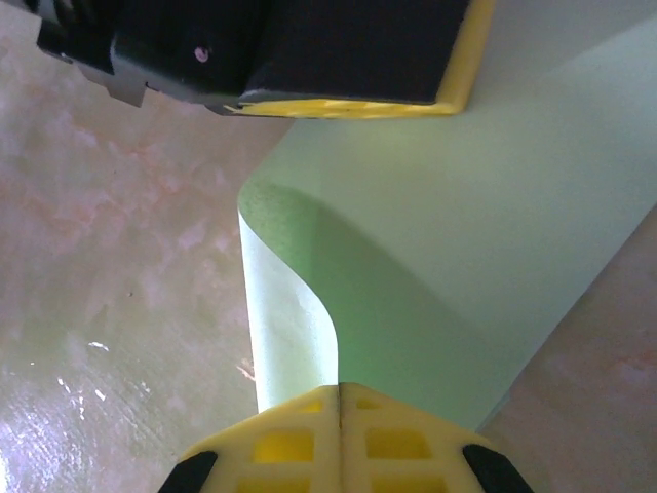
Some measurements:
<question>In this picture, how far from the camera is the spot at pixel (x=180, y=261)? Tell me briefly.</question>
<answer>15.3 centimetres or so.</answer>
<question>In this picture, how far from the camera is the spot at pixel (x=41, y=256)? Tell me briefly.</question>
<answer>19.0 centimetres or so.</answer>
<question>In this picture, how far from the camera is the spot at pixel (x=43, y=345)? Tell me briefly.</question>
<answer>18.3 centimetres or so.</answer>
<question>In this picture, how far from the camera is the spot at pixel (x=70, y=443)? Tell me briefly.</question>
<answer>16.8 centimetres or so.</answer>
<question>In this picture, how far from the camera is the spot at pixel (x=517, y=117)? Tell me briefly.</question>
<answer>10.8 centimetres or so.</answer>
<question>In this picture, how far from the camera is the spot at pixel (x=606, y=321)? Tell me briefly.</question>
<answer>9.5 centimetres or so.</answer>
